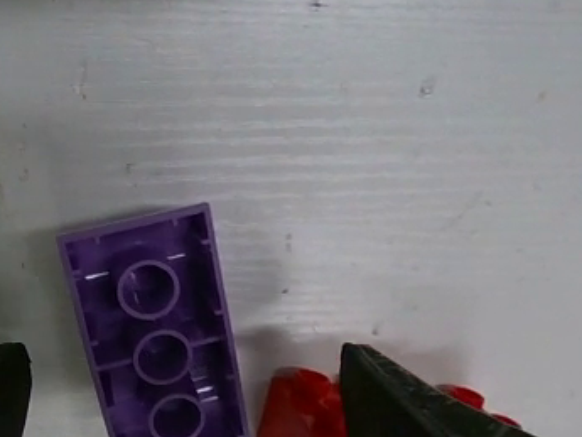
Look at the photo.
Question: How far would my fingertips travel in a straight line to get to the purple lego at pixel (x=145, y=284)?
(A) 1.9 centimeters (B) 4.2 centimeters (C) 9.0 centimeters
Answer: (A) 1.9 centimeters

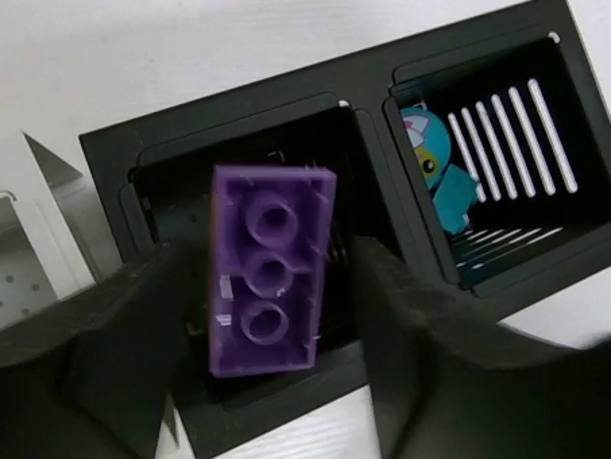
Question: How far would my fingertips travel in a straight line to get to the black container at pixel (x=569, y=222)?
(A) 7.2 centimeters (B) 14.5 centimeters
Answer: (B) 14.5 centimeters

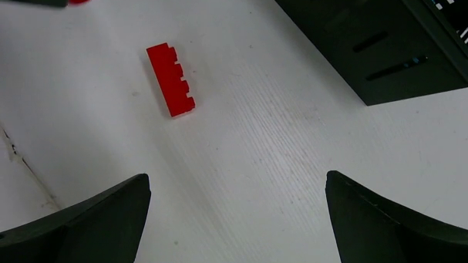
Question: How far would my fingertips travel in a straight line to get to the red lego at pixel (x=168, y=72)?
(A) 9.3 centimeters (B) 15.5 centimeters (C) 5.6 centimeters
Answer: (B) 15.5 centimeters

